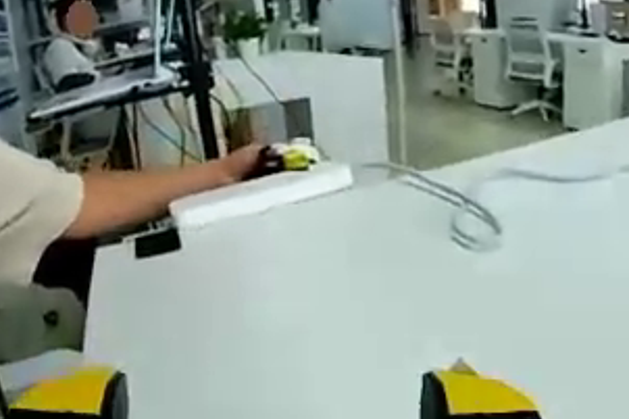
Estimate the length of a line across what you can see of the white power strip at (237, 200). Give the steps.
Physical size: about 23.1 cm
Edges: (173, 216), (351, 173)
Size in pixels = sqrt((351 - 173)^2 + (216 - 173)^2) = 183 px
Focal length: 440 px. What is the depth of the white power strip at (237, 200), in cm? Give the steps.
Depth = focal length * physical size / size in pixels = 440 * 23.1 / 183 = 55.5 cm
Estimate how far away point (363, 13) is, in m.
2.373
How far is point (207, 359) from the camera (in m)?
0.278
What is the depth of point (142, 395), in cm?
24.6
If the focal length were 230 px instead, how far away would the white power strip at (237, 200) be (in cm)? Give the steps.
Depth = focal length * physical size / size in pixels = 230 * 23.1 / 183 = 29.0 cm
